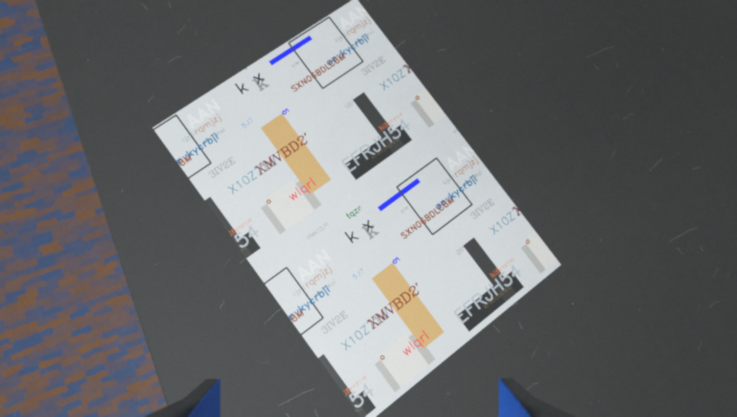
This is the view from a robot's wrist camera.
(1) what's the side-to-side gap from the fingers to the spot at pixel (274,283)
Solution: 7.0 centimetres left.
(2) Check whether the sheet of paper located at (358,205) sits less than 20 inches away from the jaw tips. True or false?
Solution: true
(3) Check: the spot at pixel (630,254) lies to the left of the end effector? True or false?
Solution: false
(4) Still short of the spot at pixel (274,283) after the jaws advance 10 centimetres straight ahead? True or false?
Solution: true
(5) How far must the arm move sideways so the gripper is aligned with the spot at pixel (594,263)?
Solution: Around 20.3 centimetres right.
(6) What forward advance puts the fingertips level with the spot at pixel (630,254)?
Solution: Roughly 23.2 centimetres.
